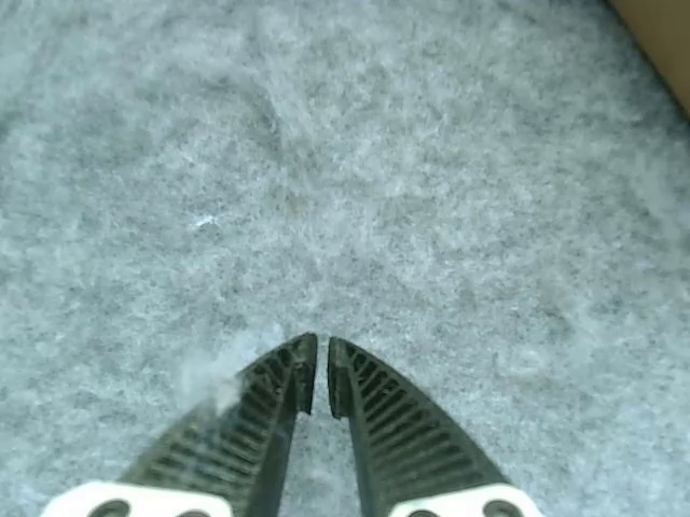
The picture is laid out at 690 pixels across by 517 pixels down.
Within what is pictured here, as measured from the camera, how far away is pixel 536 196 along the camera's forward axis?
0.459 feet

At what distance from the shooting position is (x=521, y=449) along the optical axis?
0.129m

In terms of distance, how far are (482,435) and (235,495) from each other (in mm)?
75

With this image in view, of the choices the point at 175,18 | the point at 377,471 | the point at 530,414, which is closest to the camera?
the point at 377,471

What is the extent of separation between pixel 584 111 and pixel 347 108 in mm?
70

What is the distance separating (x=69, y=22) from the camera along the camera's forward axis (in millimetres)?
152

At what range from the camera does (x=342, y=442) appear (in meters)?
0.129

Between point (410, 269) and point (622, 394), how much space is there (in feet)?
0.216

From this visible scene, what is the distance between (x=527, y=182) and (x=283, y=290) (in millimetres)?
77

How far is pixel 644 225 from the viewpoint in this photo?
0.452ft

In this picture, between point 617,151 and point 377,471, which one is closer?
point 377,471

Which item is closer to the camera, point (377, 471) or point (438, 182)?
point (377, 471)

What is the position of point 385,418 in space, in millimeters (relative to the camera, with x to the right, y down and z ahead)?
(6, 32, 98)

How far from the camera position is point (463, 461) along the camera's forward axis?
8.7cm

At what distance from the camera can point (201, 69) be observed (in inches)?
5.85

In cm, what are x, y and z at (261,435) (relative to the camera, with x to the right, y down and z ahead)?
(-1.8, 3.3, 9.1)

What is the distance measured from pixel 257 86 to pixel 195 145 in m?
0.026

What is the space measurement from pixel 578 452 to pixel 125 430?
0.122m

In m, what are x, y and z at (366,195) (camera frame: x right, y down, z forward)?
(0.003, -0.019, 0.141)

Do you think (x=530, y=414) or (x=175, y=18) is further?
(x=175, y=18)

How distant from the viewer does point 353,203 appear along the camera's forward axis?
141 mm

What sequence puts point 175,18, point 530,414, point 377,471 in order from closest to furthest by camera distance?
1. point 377,471
2. point 530,414
3. point 175,18

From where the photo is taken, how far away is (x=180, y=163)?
144 millimetres
